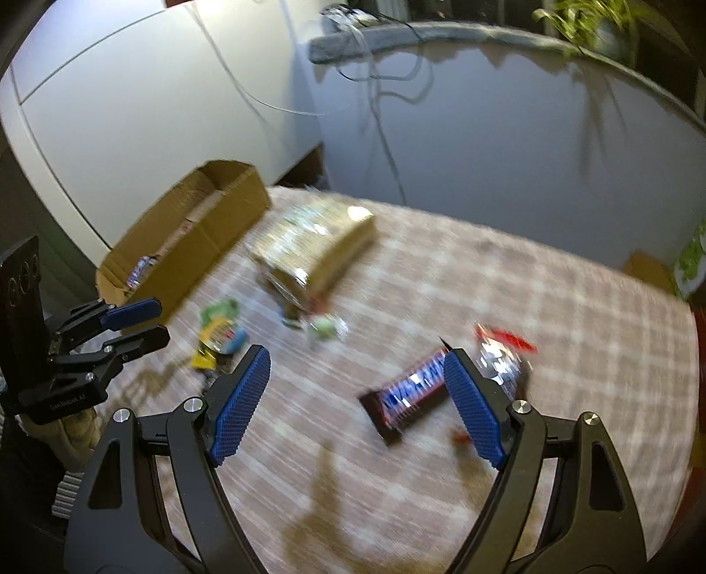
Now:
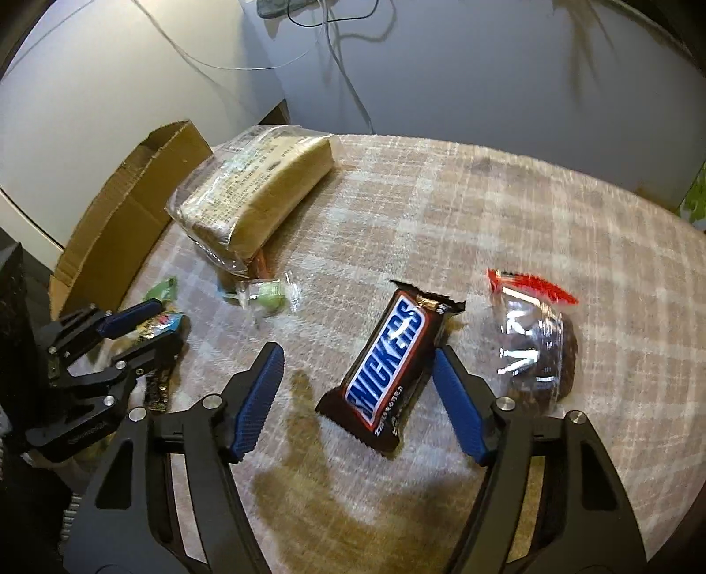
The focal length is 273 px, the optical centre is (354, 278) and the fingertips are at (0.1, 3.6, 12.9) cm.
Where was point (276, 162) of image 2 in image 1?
[336, 228]
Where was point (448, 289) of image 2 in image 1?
[448, 335]
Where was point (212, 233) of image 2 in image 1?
[289, 277]
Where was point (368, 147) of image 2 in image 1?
[402, 221]
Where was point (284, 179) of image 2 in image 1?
[342, 243]
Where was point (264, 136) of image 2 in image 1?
[324, 203]
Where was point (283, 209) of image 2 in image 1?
[338, 264]
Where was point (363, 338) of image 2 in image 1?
[389, 363]
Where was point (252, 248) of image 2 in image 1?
[316, 291]
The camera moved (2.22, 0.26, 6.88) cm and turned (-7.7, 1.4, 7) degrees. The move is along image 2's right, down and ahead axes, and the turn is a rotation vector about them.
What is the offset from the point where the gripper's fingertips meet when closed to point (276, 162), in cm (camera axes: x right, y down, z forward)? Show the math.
Match in image 1: (336, 228)
Lens distortion: too large to triangulate
Estimated depth ≈ 15.8 cm
Right of the camera ≈ -5.0 cm
Down from the camera ≈ -7.5 cm
From the fingertips = (right, down, depth) − fingertips = (-5.0, -7.5, 15.8) − (0.1, 3.6, 12.9) = (-5.1, -11.1, 2.9) cm
Would the fingertips close on that exact spot? no
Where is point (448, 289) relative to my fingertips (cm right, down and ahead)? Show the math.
Match in image 1: (448, 335)
Lens distortion: small
Without the rotation = (448, 335) rotated by (7.7, -1.4, -7) degrees = (443, 286)
Parallax in x = 443 − 448 = -5 px, too small to triangulate
Estimated depth ≈ 13.6 cm
Right of the camera ≈ 4.9 cm
Down from the camera ≈ 0.6 cm
From the fingertips = (right, down, depth) − fingertips = (4.9, 0.6, 13.6) − (0.1, 3.6, 12.9) = (4.8, -3.0, 0.7) cm
Would the fingertips close on that exact spot? no
